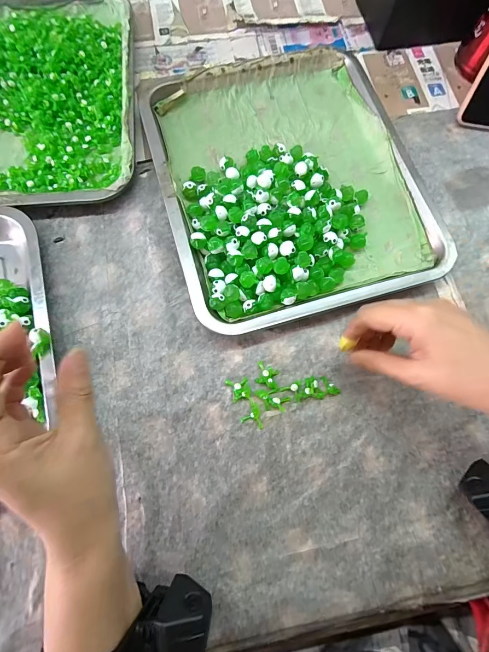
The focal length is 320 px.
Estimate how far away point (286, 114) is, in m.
0.324
